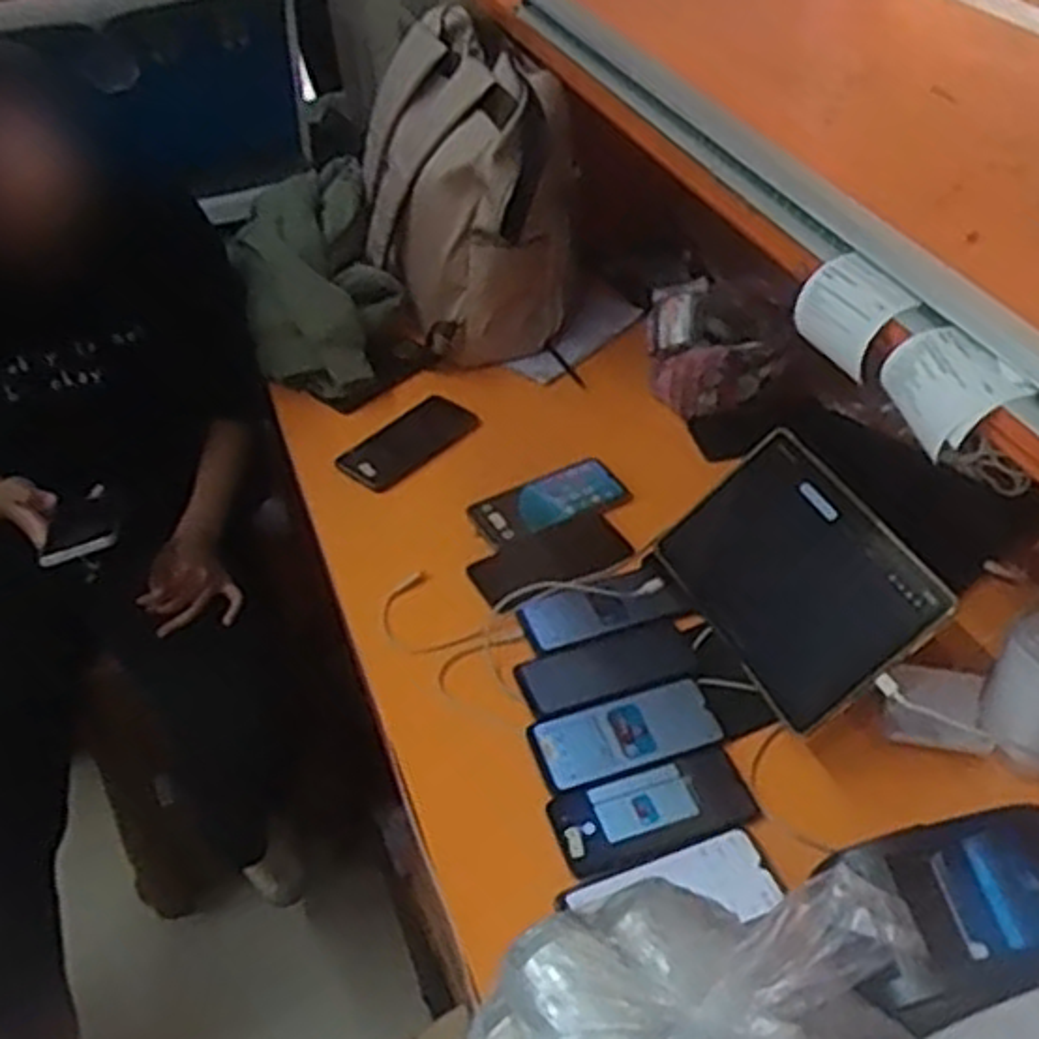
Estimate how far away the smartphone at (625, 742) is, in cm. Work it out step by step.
Opposite edges: (539, 763), (711, 711)
Real span across the view ≈ 16.0 cm
Span in the image = √((711 - 539)² + (763 - 711)²) = 180 px
Focal length ≈ 1080 px
Depth = focal length × real span / span in the image = 1080 × 16.0 / 180 = 96.0 cm
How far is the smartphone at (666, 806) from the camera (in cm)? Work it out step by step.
Opposite edges: (558, 843), (745, 784)
Real span across the view ≈ 16.4 cm
Span in the image = √((745 - 558)² + (843 - 784)²) = 196 px
Depth = focal length × real span / span in the image = 1080 × 16.4 / 196 = 90.4 cm
